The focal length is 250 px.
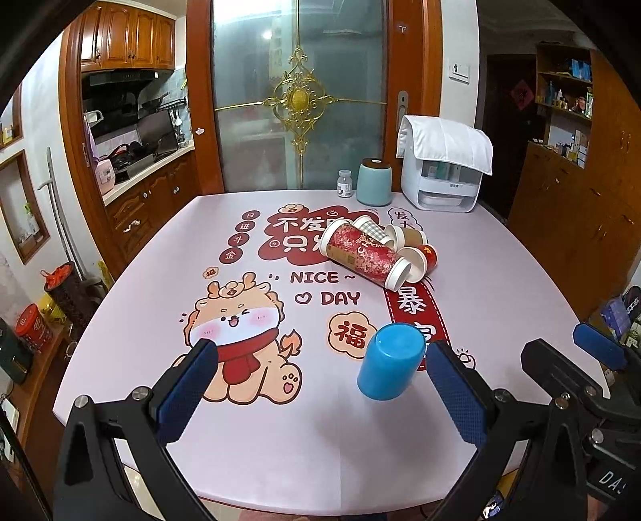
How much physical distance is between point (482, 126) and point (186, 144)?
3.561 metres

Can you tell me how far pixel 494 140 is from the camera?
6.919 feet

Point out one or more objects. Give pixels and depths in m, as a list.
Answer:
- small white bottle (345, 183): 0.773 m
- white appliance (443, 168): 0.663 m
- teal canister (373, 182): 0.700 m
- blue plastic cup (391, 361): 0.239 m
- pink printed tablecloth (281, 421): 0.273 m

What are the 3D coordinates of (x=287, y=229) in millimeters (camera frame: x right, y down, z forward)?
(-83, -112, 639)

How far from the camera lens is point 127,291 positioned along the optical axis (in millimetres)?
451

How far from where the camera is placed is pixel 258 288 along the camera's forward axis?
46.4 centimetres

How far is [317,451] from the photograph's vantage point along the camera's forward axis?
0.794ft

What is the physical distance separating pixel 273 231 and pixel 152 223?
1.422 metres

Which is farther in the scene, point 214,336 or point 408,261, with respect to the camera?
point 408,261

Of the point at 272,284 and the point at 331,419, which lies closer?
the point at 331,419

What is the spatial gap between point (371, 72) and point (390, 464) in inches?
39.45

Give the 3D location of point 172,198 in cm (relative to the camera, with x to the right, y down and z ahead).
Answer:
(-121.9, -60.6, 172.9)

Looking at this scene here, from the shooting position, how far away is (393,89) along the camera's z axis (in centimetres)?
64.4

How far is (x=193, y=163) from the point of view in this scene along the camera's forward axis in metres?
2.011

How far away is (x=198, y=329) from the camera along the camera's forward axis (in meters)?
0.385

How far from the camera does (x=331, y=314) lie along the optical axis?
0.414 meters

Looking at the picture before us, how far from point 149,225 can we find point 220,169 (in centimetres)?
106.1

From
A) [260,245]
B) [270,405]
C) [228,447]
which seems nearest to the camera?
[228,447]
